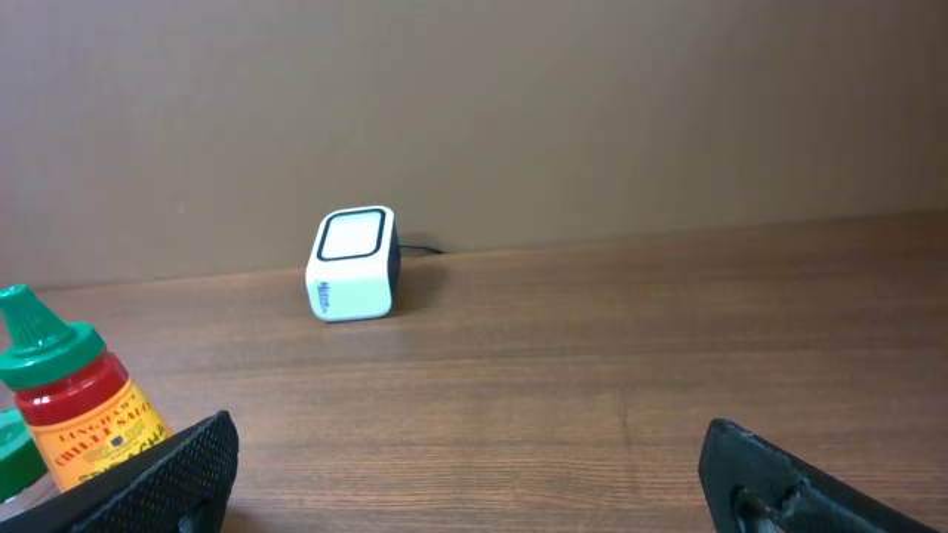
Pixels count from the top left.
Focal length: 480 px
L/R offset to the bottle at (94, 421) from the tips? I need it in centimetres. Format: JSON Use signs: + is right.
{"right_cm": -18.5}
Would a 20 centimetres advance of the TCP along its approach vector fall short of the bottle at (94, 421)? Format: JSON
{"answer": false}
